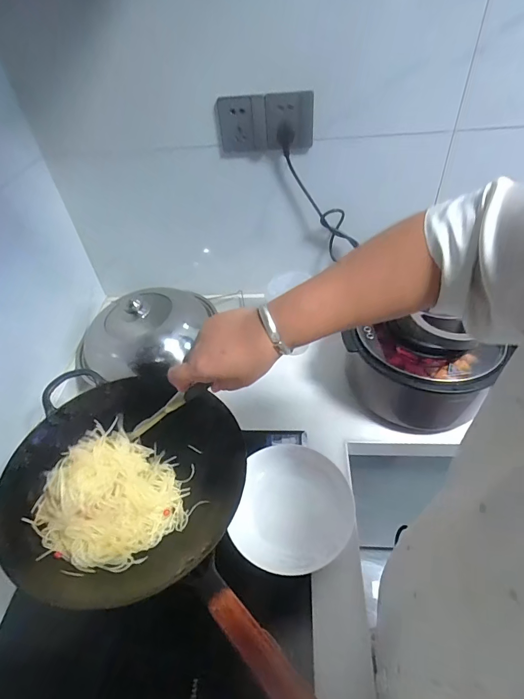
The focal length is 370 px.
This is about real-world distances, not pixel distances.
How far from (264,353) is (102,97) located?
0.724 m

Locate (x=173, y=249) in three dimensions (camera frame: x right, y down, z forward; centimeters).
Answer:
(-25.4, -28.4, 106.4)

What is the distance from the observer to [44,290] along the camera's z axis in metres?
0.916

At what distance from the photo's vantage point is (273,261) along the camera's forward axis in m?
0.985

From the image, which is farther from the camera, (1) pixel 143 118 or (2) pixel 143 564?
(1) pixel 143 118

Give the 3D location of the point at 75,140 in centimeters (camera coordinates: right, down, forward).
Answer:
(-43.2, -48.3, 86.2)

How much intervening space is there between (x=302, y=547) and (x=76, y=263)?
32.69 inches

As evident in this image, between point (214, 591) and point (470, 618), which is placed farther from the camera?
point (214, 591)

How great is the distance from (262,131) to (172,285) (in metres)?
0.552

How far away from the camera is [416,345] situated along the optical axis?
25.32 inches

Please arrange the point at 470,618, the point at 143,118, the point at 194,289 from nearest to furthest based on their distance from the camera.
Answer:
the point at 470,618, the point at 143,118, the point at 194,289

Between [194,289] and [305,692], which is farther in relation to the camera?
[194,289]

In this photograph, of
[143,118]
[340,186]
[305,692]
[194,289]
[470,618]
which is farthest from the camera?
[194,289]

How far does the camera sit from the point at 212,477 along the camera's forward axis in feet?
1.997

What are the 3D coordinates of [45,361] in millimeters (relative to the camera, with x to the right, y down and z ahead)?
(-549, 32, 946)

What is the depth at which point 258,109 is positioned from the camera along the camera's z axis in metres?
0.691

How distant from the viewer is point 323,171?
84.6 centimetres

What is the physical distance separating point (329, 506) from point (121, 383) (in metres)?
0.405

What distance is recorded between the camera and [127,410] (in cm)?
65.6

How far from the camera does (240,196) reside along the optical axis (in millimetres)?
847

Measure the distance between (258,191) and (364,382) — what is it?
471 mm

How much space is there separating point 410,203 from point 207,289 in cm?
60.9

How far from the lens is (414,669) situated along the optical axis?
11.11 inches
